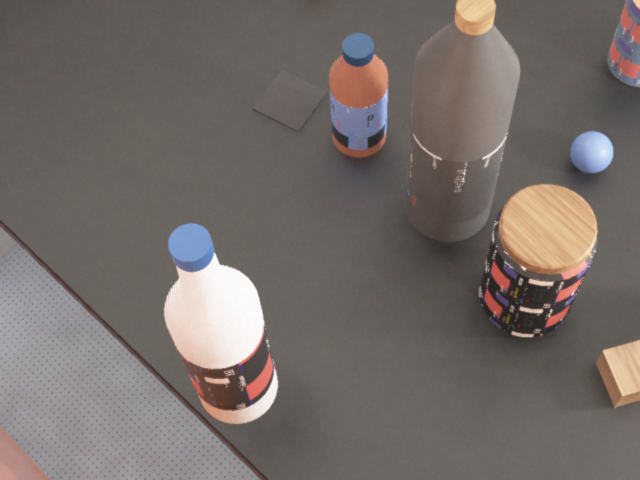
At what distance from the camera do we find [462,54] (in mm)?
810

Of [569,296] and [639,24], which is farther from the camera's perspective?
[639,24]

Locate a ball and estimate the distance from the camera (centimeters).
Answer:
(591, 152), 104.0 centimeters

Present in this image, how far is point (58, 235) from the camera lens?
1.066m

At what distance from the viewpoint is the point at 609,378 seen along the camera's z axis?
0.951 m

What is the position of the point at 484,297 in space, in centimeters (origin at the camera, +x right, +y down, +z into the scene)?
(15.8, 5.5, 98.4)

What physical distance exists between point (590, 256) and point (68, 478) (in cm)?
118.3

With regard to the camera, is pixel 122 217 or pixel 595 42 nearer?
pixel 122 217

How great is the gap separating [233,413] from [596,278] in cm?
38.2

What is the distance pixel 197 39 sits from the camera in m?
1.175

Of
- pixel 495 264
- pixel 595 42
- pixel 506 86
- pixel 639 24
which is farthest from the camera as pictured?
pixel 595 42

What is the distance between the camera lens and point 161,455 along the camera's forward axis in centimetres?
178.5

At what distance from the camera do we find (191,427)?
180.6 centimetres

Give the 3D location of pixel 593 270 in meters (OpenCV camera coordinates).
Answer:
(0.273, 0.030, 1.023)

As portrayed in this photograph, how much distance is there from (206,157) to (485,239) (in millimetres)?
309

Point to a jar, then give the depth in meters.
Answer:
[537,259], 0.862 meters

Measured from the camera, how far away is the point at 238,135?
1113 millimetres

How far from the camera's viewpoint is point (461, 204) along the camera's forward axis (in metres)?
0.975

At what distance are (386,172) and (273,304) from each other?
19.0cm
